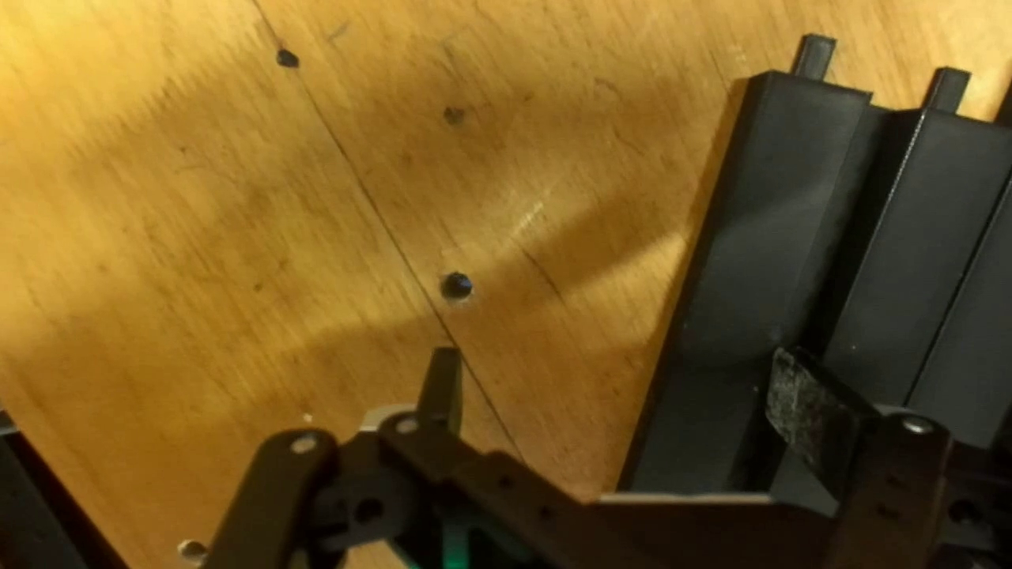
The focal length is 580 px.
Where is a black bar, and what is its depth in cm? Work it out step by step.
Location: (785, 190)
Edges: (689, 273), (806, 311)
Apparent size = √((806 − 689)² + (311 − 273)²) = 123 px
Actual size ≈ 3.4 cm
Depth = focal length × actual size ÷ apparent size = 580 × 3.4 ÷ 123 = 16.0 cm
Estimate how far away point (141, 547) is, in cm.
20.0
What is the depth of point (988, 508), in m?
0.111
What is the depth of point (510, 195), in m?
0.164
